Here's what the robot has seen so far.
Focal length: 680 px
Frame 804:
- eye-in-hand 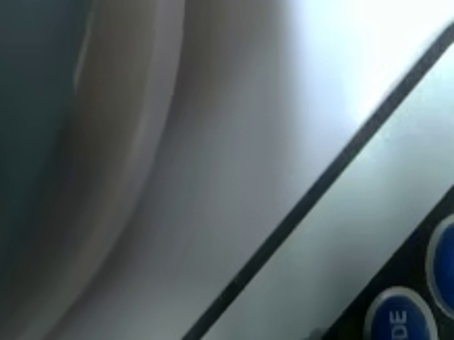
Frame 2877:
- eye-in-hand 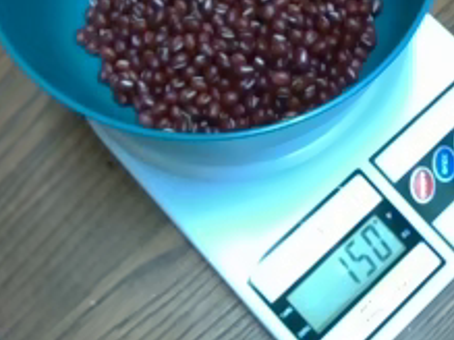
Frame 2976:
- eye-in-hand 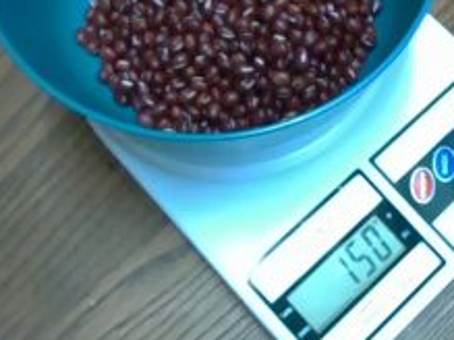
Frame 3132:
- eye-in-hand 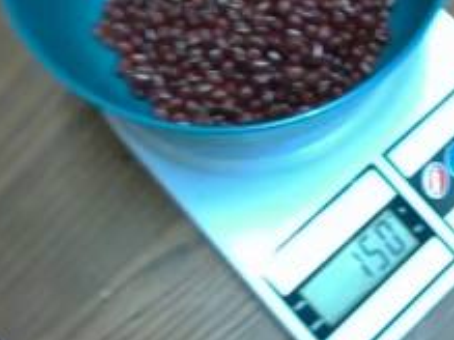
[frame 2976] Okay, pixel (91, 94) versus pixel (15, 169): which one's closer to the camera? pixel (91, 94)
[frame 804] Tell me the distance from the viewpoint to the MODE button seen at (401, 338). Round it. ~10 cm
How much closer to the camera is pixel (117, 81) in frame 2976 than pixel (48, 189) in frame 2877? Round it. 4 cm
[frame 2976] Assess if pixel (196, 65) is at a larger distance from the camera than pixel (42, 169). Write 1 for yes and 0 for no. 0
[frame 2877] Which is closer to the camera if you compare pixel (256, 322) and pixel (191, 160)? pixel (191, 160)
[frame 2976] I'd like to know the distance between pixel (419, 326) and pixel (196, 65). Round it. ~15 cm
